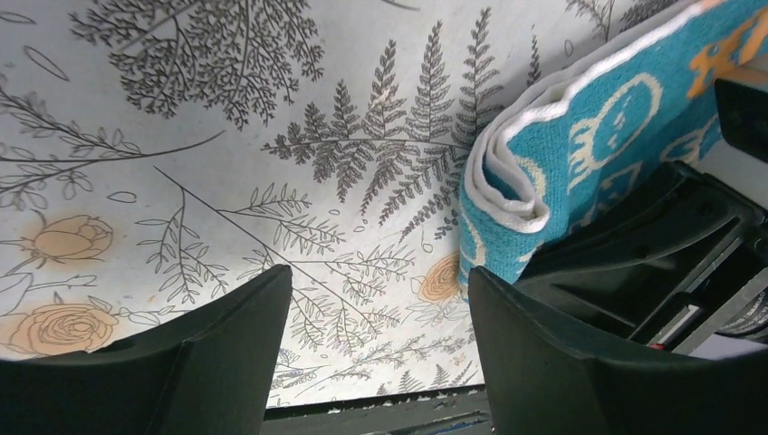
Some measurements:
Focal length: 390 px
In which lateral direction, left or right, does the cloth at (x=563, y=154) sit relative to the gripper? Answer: right
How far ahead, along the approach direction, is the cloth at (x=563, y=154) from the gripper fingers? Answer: 4.9 cm
